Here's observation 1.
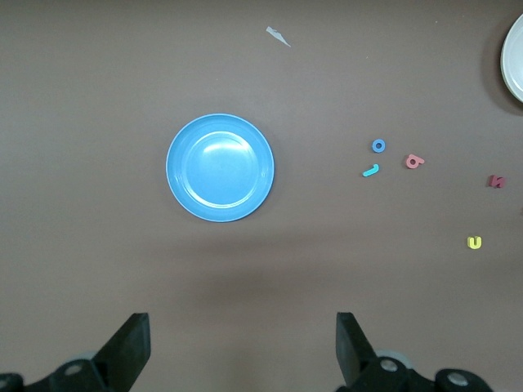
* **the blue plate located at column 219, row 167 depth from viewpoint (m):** 0.600
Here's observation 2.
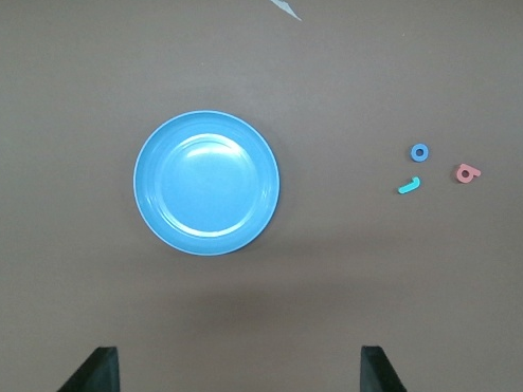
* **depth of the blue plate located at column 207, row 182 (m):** 0.578
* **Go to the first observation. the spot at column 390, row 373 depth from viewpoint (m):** 0.100
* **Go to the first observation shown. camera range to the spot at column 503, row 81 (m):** 0.596
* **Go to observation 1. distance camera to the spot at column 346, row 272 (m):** 0.634
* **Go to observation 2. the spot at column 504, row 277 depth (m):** 0.602
